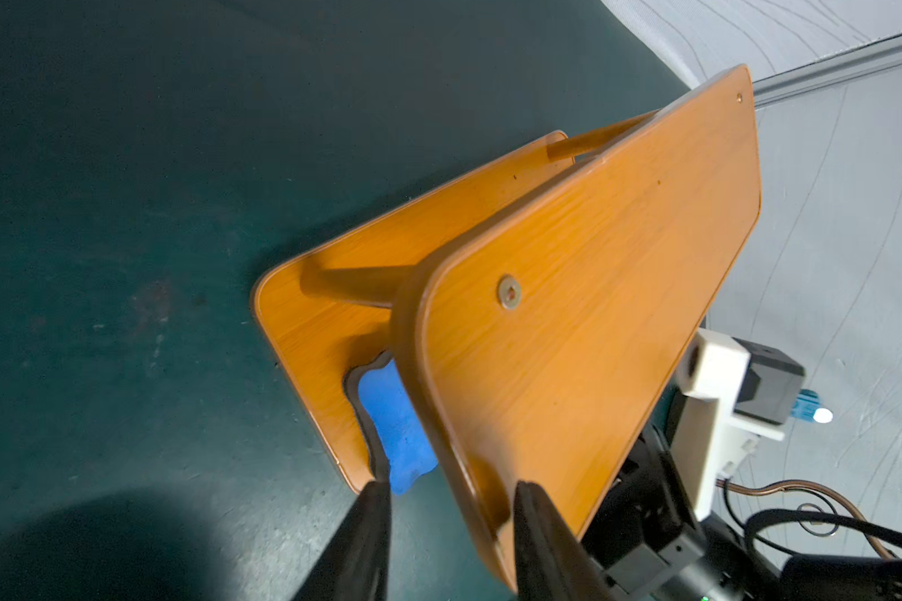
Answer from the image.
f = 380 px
[request] Q: lateral offset of the metal screw seen at (506, 287) from the end effector's fingertips.
[reply] 0.5 in to the right
[request] How much further along its pointing direction must the tool tip go to reach the level of the metal screw seen at (506, 287)?
[reply] 0.8 in
[request] Up or down relative to the camera picture to get the arm pointing at the metal screw seen at (506, 287)?
[reply] Up
